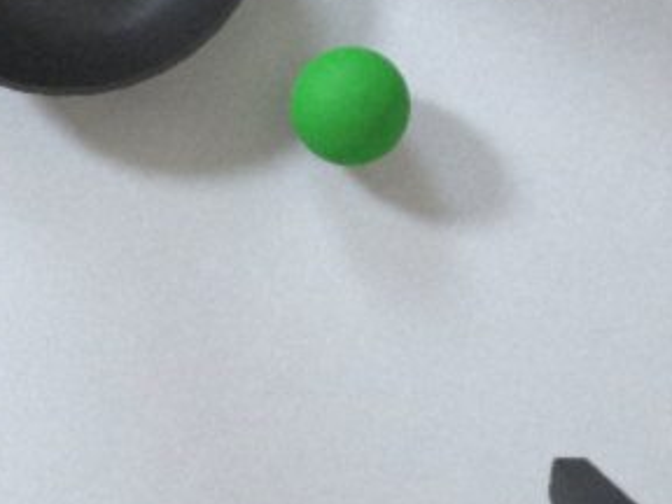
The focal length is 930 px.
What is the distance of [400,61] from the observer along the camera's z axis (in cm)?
35.6

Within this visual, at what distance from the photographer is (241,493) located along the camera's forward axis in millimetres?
340

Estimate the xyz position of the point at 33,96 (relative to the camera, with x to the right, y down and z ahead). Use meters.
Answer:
(-0.112, -0.057, 0.335)

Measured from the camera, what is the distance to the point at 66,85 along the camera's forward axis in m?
0.306

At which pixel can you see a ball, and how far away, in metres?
[351,106], 0.309 metres

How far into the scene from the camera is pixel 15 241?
1.088 feet

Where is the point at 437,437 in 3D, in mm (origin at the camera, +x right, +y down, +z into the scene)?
(37, 68, 351)

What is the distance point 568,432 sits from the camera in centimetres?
35.8

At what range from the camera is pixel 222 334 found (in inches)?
13.43

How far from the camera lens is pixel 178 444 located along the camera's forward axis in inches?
13.27

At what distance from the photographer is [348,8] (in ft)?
1.161
